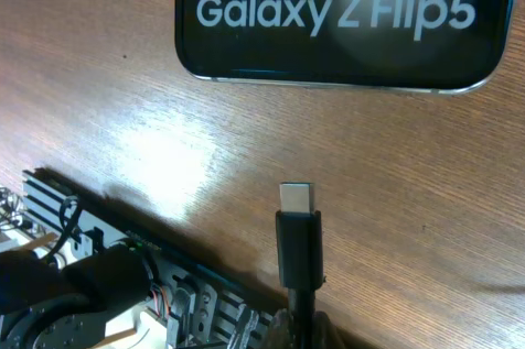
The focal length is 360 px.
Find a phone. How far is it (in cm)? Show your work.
Location: (404, 44)
Opposite edges: (177, 46), (504, 46)
Size in pixels = 504 − 177 = 327 px
Real size ≈ 6.8 cm
Depth = focal length × real size ÷ size in pixels = 360 × 6.8 ÷ 327 = 7.5 cm
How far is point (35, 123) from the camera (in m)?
0.420
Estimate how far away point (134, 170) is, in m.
0.369
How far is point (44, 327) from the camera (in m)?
0.245
